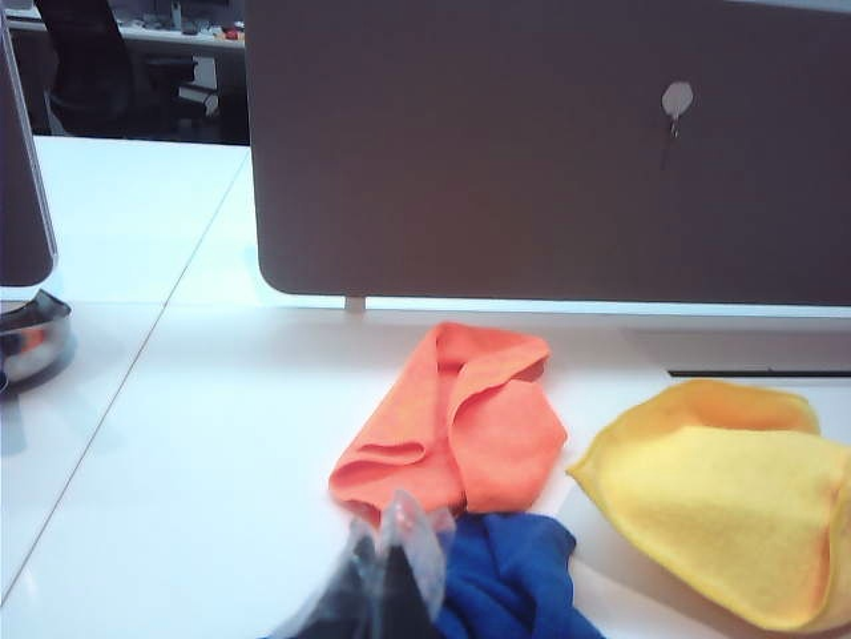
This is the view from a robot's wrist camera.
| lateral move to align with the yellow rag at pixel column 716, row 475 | Right by 188 mm. |
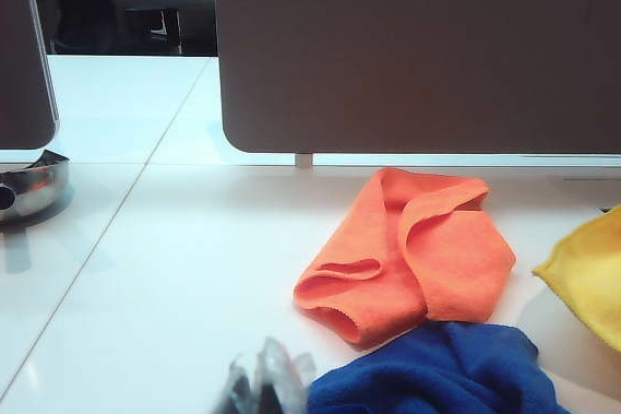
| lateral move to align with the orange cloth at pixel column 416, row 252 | Right by 102 mm. |
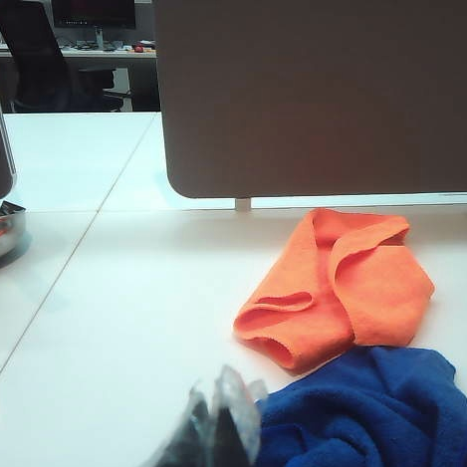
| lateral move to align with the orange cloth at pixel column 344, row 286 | Right by 88 mm. |
